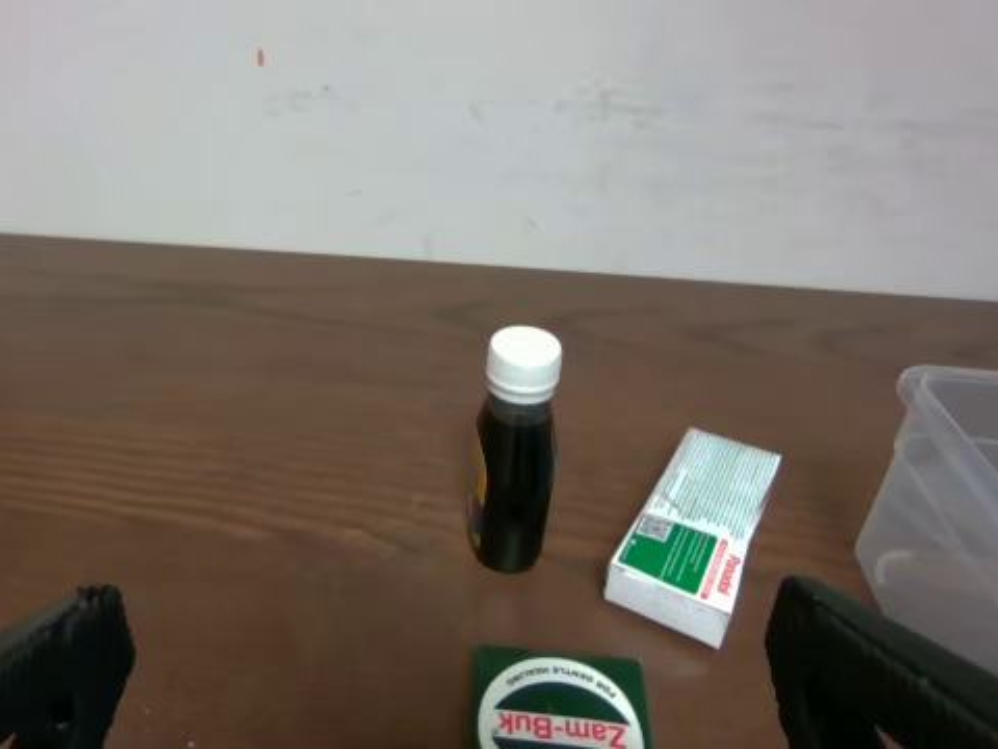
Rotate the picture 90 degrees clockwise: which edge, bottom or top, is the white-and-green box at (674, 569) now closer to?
bottom
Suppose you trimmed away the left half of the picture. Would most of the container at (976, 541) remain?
yes
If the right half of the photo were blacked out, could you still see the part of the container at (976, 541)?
no
